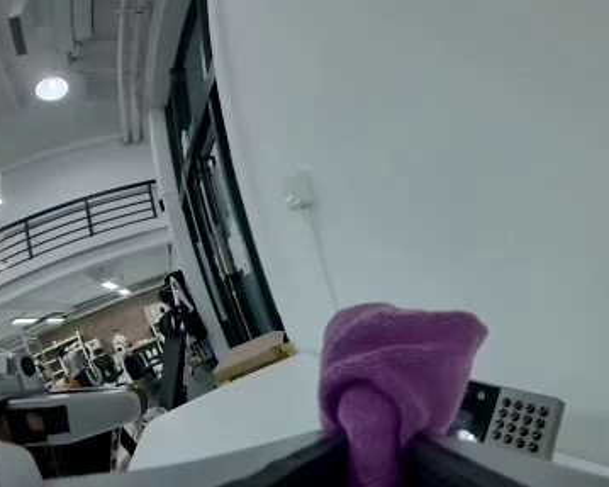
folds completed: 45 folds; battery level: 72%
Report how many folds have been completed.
45 folds have been completed.
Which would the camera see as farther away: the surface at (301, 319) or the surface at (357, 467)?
surface at (301, 319)
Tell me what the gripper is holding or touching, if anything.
The gripper is holding a purple cloth.
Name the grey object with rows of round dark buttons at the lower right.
A keypad device
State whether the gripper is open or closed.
Closed on something
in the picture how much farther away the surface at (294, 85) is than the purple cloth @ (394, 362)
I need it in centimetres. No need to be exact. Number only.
58
